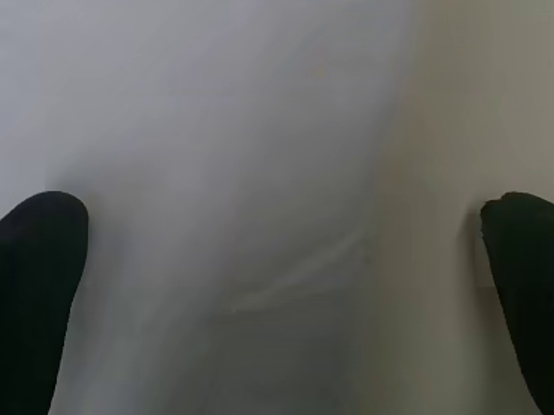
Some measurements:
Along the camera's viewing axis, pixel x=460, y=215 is 103mm out.
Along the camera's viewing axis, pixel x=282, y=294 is 99mm out.
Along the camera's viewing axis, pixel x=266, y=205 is 99mm out.
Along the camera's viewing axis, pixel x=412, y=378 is 98mm out.
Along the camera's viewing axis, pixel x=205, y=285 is 98mm out.
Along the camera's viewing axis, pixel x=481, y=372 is 99mm out.
